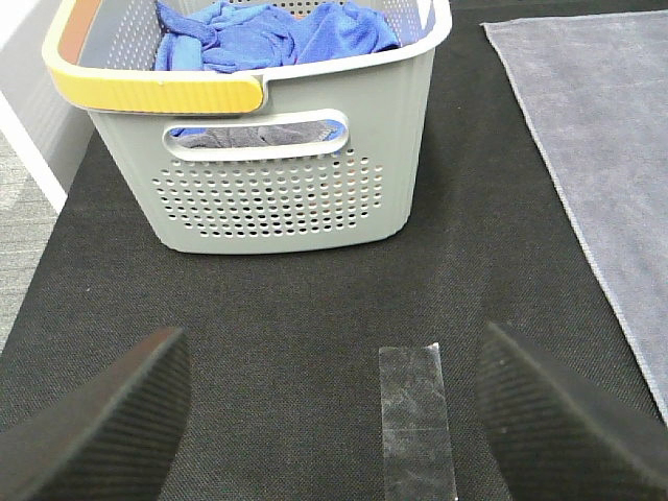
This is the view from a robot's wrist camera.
**Question:** Along the tool's pointing axis, how far past the tip is the grey basket at [271, 198]?
1. 0.275 m
2. 0.510 m
**Answer:** 1

**Question:** How far is the grey basket at [271, 198] displaced sideways from the gripper fingers?
1. 0.042 m to the left
2. 0.042 m to the right
**Answer:** 1

